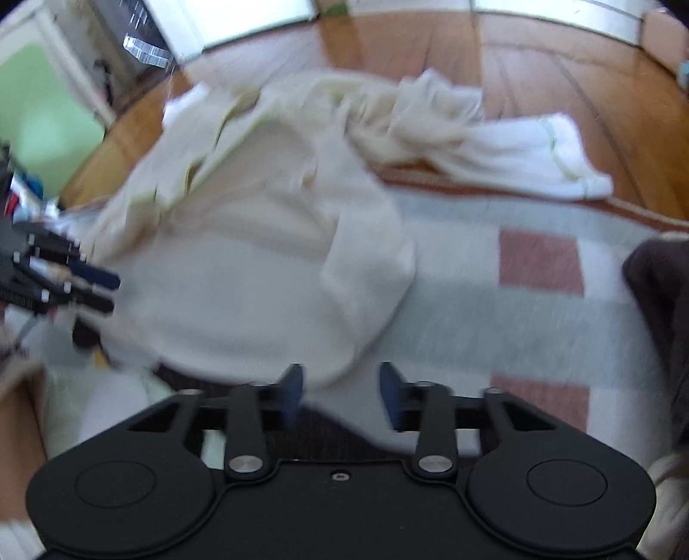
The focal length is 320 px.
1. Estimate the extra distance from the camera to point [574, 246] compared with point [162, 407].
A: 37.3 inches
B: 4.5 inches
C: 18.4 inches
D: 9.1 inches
B: 4.5 inches
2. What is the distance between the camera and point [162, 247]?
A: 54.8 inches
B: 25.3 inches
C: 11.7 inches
C: 11.7 inches
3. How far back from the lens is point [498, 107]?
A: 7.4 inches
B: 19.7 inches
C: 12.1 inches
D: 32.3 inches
C: 12.1 inches
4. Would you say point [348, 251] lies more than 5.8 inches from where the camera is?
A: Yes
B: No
A: Yes
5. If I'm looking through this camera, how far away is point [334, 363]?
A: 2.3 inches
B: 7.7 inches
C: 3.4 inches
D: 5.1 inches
B: 7.7 inches
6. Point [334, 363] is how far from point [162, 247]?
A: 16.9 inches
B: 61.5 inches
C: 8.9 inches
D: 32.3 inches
C: 8.9 inches
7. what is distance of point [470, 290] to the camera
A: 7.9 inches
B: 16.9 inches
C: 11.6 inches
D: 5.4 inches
A: 7.9 inches
